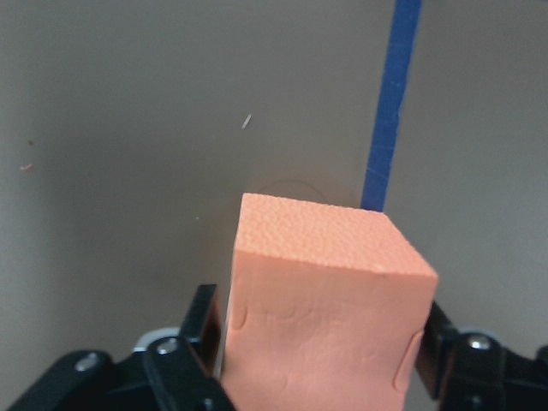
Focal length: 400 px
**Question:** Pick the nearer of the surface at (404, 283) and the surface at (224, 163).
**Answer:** The surface at (404, 283).

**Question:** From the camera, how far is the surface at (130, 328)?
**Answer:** Approx. 182 millimeters.

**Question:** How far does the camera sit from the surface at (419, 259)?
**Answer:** Approx. 122 millimeters.

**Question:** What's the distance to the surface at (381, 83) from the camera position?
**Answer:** Approx. 154 millimeters.

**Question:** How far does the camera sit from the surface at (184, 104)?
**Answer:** Approx. 154 millimeters.

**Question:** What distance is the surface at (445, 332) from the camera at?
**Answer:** Approx. 114 millimeters.

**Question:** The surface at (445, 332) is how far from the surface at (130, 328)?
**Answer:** Approx. 135 millimeters.

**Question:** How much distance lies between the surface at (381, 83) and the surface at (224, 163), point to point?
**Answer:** Approx. 68 millimeters.

